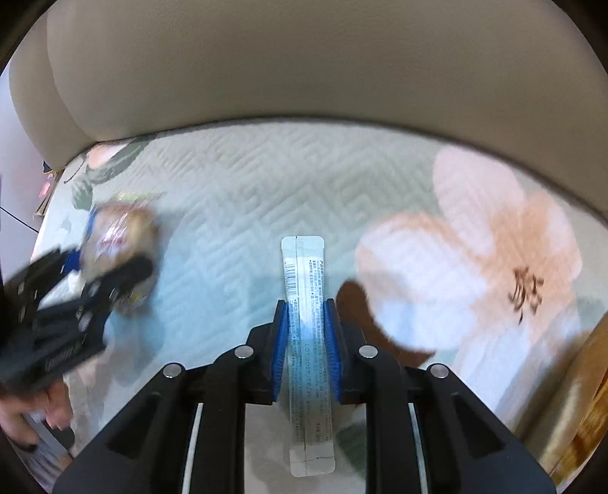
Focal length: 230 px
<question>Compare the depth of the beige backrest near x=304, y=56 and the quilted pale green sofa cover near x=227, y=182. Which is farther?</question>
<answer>The quilted pale green sofa cover.</answer>
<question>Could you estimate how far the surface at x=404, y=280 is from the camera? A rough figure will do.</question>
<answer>4 inches.</answer>
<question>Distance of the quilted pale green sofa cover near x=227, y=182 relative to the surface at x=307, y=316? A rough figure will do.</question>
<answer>4 inches.</answer>
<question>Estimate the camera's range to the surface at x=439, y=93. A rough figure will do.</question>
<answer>4 inches.</answer>
